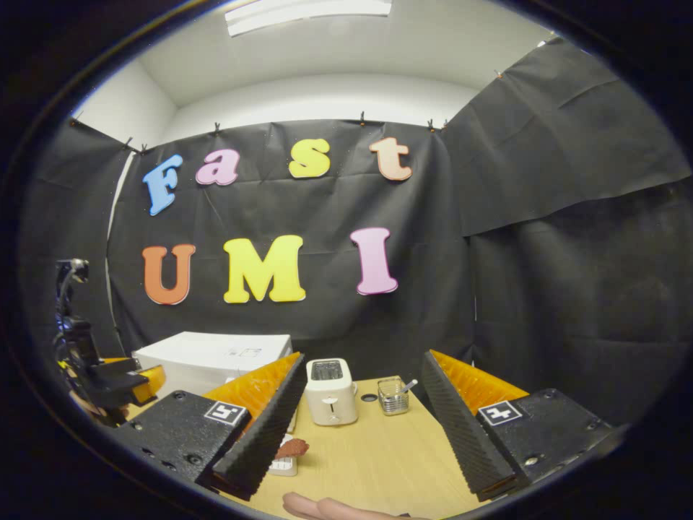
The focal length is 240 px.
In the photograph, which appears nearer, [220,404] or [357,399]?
[220,404]

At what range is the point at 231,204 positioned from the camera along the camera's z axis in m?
0.943

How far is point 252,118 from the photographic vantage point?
1.041 meters

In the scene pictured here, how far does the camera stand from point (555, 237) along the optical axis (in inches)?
19.15

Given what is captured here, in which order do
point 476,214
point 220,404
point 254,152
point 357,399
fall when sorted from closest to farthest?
1. point 220,404
2. point 357,399
3. point 476,214
4. point 254,152

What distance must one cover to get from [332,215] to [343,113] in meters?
0.783

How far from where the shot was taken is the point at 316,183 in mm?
988

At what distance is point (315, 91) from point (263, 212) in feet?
3.610

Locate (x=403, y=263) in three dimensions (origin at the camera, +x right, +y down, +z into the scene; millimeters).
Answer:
(242, 19, 956)

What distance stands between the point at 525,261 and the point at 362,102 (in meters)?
1.363

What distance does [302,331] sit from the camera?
893 mm

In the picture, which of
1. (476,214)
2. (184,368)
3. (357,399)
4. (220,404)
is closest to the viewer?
(220,404)

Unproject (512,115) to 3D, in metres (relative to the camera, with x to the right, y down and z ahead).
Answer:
(0.637, -0.653, 0.555)

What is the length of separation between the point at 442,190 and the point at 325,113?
0.856 meters

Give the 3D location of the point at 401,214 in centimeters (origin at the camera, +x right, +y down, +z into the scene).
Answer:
(23.6, -22.4, 97.1)

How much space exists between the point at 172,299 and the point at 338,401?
2.829 ft

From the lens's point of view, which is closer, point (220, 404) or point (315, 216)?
point (220, 404)

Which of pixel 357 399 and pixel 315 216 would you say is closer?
pixel 357 399

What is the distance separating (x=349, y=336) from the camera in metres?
0.902

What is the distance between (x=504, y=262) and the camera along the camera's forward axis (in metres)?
0.725

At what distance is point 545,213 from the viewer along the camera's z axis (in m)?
0.517

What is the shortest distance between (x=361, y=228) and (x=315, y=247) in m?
0.212

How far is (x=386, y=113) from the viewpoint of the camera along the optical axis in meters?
1.125
